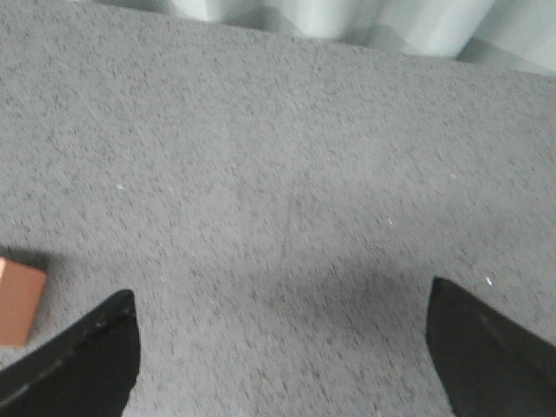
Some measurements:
Prompt: What's the along-axis gap between the gripper tips and the orange cube? Report lengths in inches. Round it.
Response: roughly 7 in

Prompt: The orange cube sideways from the fingers: how far? Report lengths in inches. Round it.
Response: 8 in left

